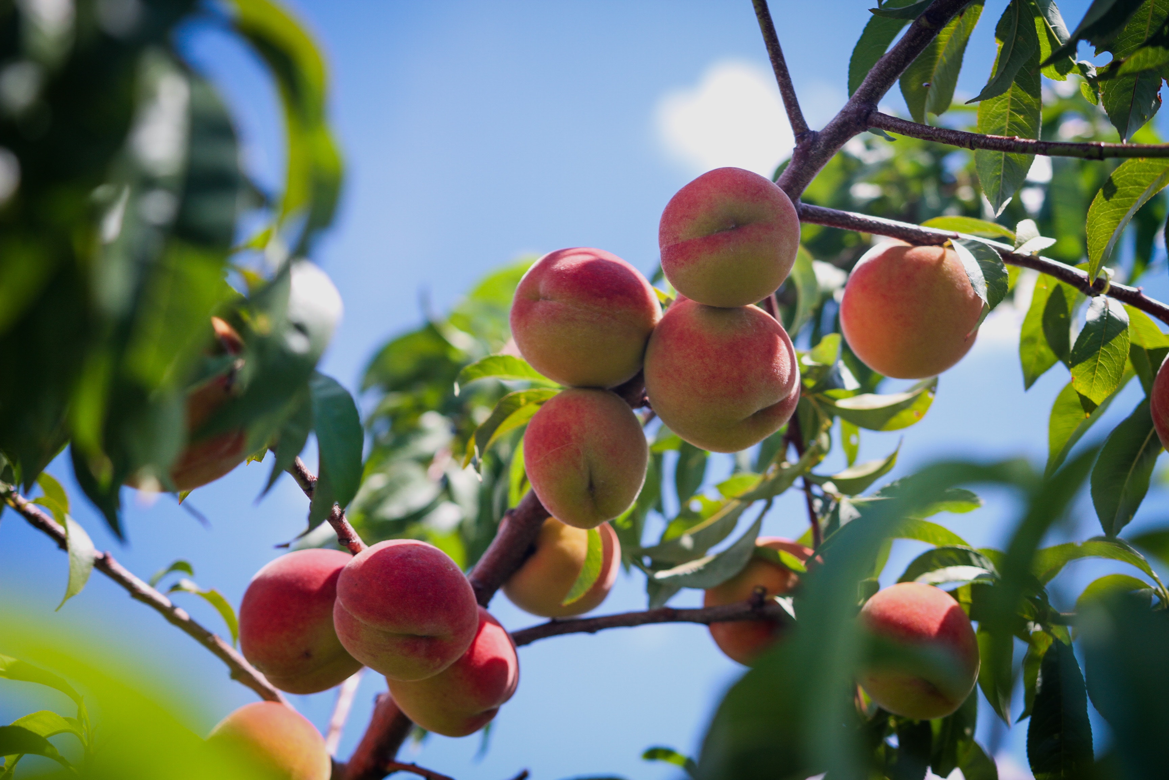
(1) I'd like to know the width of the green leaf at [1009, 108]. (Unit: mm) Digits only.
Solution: 33
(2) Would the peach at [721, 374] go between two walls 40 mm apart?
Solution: no
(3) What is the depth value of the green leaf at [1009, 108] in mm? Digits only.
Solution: 486
